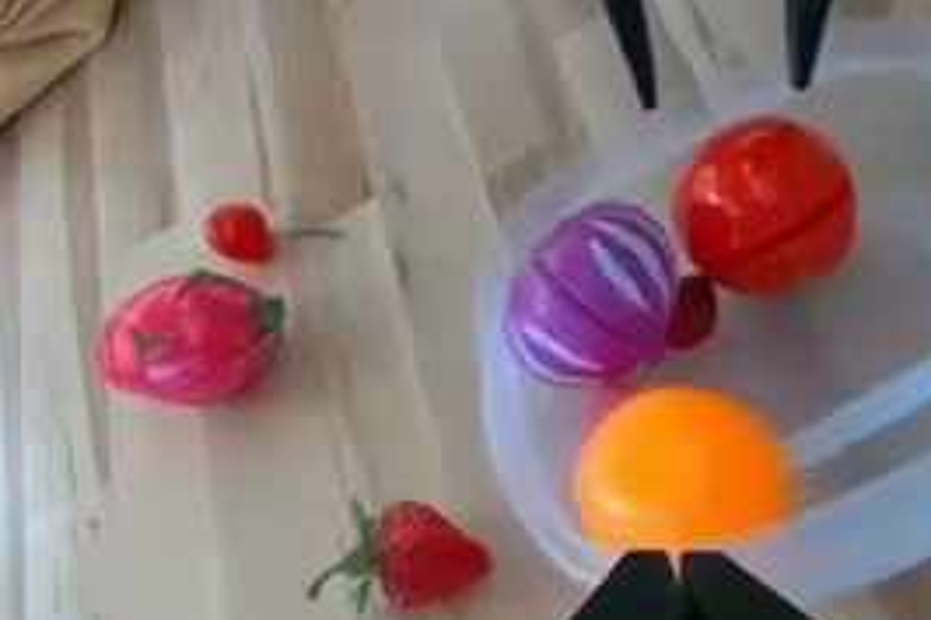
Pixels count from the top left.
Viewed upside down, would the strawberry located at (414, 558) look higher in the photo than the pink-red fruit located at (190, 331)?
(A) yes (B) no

(A) yes

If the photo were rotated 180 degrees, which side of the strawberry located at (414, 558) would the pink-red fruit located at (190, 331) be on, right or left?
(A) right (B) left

(A) right

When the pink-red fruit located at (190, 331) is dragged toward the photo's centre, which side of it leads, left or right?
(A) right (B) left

(A) right

